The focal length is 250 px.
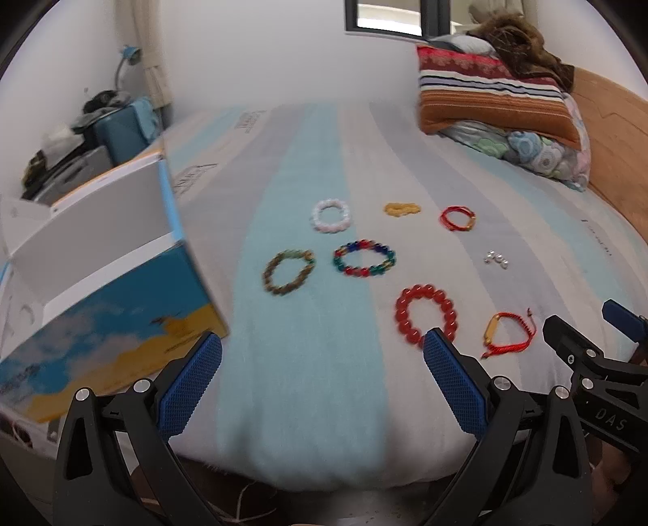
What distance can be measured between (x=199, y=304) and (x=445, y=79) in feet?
3.375

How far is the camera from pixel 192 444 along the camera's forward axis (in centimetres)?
15.2

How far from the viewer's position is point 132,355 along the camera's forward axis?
0.159 m

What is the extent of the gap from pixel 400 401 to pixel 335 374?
0.060m

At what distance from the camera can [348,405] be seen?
17.7 centimetres

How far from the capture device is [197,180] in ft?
1.627

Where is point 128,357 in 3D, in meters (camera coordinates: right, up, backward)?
(-0.168, -0.080, -0.157)

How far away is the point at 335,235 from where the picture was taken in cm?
32.0

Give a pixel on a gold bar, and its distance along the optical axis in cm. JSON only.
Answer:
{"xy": [492, 329], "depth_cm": 21.0}

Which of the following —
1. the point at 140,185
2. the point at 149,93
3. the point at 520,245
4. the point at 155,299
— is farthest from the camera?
the point at 149,93

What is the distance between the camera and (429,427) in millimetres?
156

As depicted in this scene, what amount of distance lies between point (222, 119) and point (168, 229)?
0.847m

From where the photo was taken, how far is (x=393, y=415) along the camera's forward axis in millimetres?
168

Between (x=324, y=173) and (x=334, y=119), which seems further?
(x=334, y=119)

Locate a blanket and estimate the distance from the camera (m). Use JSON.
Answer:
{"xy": [498, 93], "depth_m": 0.544}

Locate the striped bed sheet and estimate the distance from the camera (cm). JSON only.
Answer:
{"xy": [300, 356], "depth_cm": 20.8}

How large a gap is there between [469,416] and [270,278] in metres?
0.238

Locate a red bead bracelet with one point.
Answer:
(426,317)

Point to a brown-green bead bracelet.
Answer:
(288, 272)

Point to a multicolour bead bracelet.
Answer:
[365,263]

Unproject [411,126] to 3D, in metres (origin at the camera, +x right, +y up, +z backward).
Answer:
(0.354, 0.549, -0.828)

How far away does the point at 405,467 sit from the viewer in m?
0.137

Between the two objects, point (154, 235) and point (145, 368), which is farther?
point (154, 235)
